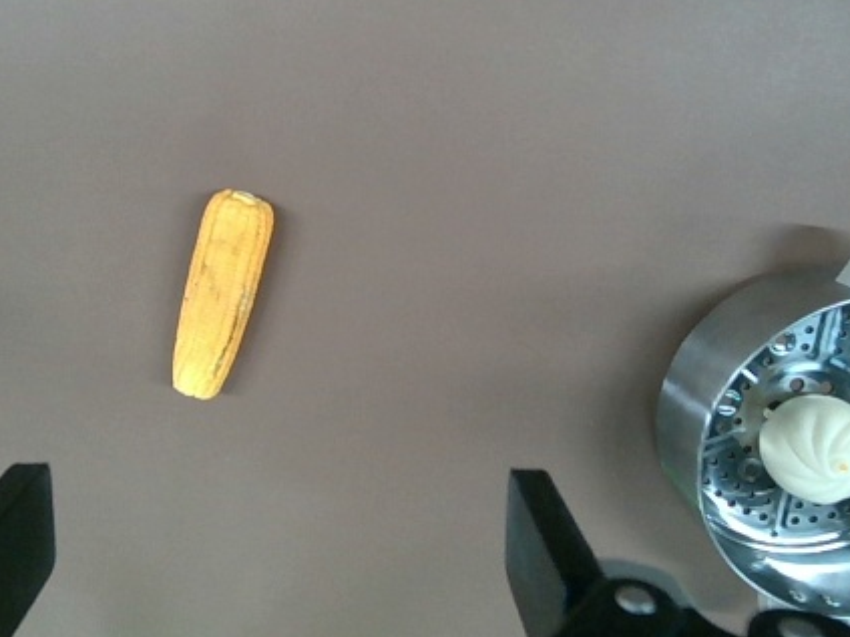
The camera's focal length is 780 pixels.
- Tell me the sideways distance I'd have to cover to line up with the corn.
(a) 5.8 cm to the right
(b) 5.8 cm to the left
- b
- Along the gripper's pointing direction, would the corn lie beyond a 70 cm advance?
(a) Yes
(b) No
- b
